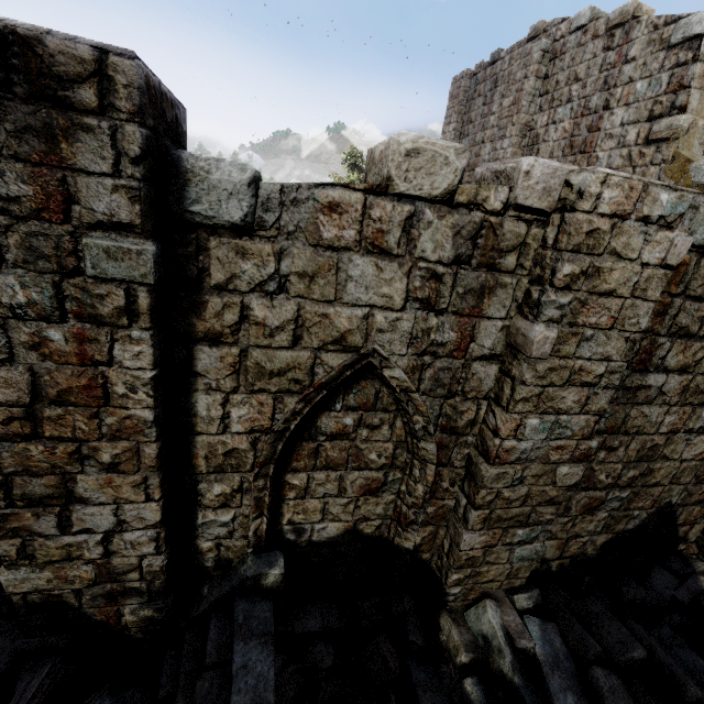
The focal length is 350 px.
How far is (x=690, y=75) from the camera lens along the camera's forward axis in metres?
7.27

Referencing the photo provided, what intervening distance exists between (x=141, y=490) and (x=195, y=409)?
0.80 m

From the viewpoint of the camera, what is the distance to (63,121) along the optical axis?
205 cm

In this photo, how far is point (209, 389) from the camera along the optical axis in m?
3.26

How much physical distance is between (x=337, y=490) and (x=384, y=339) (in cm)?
215

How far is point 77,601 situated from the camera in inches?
135

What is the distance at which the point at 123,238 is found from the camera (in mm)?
2346

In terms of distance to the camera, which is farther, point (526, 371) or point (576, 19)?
point (576, 19)

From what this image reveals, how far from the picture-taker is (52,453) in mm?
2803

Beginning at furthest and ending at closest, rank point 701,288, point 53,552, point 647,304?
point 701,288 → point 647,304 → point 53,552

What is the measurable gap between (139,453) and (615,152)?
11.7 meters

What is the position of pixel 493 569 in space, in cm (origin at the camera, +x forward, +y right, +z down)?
(470, 189, 290)

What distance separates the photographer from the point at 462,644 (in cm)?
435

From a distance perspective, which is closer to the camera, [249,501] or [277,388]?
[277,388]

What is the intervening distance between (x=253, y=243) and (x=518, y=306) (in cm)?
267

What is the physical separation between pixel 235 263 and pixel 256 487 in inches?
92.9

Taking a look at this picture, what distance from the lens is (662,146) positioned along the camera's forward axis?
7.69 meters

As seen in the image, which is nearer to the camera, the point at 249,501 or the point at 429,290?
the point at 429,290

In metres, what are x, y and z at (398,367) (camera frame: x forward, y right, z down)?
(3.56, 0.47, 0.16)

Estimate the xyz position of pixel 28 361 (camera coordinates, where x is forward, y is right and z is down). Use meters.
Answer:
(2.50, -2.30, 0.07)

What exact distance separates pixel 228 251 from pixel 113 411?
5.12ft

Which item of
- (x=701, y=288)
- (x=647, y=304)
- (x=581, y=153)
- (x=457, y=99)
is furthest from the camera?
(x=457, y=99)

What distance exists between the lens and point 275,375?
3344 mm
